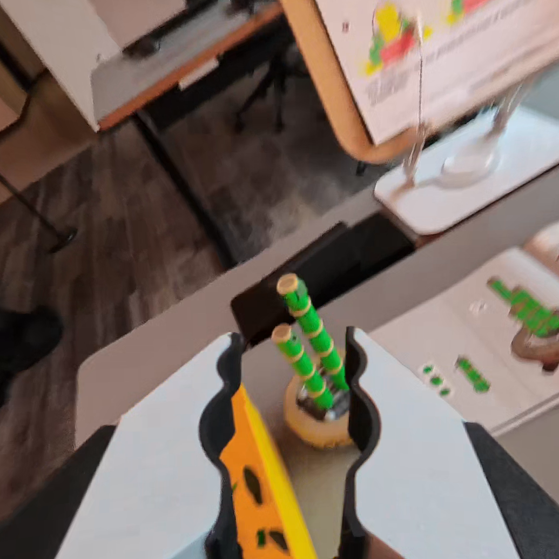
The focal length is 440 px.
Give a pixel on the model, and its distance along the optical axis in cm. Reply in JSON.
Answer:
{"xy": [319, 416], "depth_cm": 38.2}

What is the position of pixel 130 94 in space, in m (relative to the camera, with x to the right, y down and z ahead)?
(-0.471, -0.548, 1.581)

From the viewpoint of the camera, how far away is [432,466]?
0.247ft

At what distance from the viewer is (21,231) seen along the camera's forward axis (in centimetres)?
367.4

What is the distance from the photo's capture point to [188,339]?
0.627 meters

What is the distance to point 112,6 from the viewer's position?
13.240 feet

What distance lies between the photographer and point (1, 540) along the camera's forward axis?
0.064 metres

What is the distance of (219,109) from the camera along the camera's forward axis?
11.844 ft

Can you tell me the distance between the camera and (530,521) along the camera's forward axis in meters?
0.063

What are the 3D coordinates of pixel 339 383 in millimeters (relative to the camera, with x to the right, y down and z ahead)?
(55, 99, 380)

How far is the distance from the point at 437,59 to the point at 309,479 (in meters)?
0.428

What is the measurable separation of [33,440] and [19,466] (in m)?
0.113

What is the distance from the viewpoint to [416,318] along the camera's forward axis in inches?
18.88

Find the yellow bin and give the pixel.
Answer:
[271, 500]
